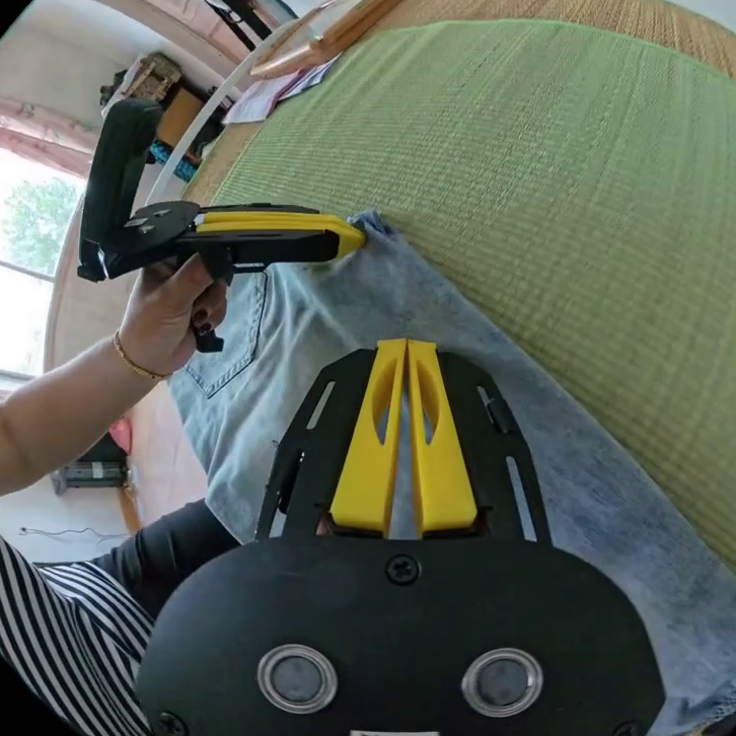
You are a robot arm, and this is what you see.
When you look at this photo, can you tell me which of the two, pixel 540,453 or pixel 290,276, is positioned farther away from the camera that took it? Pixel 290,276
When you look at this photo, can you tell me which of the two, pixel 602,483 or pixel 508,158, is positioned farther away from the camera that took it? Pixel 508,158
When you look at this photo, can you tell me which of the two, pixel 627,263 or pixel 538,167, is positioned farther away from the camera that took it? Pixel 538,167
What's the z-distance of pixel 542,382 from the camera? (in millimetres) About 209 mm
